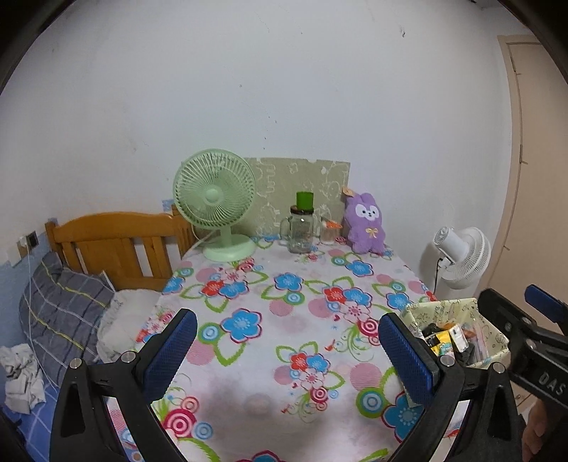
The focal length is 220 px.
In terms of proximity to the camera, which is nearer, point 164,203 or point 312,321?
point 312,321

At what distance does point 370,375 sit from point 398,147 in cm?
75.7

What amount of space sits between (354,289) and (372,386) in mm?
269

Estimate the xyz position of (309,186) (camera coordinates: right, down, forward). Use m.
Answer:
(0.079, -0.213, 0.736)

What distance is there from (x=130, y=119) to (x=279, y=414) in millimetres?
953

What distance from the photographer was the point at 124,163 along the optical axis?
2.010ft

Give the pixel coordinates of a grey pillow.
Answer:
[60,313]

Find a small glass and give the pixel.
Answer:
(328, 233)

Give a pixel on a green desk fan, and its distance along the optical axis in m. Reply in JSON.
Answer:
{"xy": [217, 206], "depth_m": 0.512}

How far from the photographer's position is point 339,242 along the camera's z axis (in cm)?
76.8

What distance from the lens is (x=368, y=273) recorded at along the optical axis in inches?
23.05

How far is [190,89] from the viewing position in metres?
0.54

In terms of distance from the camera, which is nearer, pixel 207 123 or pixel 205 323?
pixel 205 323

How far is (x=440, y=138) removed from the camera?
65.8cm

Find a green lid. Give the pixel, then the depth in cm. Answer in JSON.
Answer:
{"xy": [305, 200], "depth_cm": 62.4}

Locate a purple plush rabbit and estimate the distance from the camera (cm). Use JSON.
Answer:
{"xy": [366, 224], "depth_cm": 68.0}

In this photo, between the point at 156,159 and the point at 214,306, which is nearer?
the point at 214,306

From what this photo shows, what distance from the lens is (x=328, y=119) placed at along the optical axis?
63.4cm

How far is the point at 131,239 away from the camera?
2.406 ft

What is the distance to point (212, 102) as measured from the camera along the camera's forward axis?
573mm

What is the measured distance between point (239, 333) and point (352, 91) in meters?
0.80

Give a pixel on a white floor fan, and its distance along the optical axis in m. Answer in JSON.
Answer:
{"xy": [462, 256], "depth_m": 0.685}

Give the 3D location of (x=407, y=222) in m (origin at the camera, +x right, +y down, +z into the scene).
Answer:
(0.510, -0.110, 0.819)
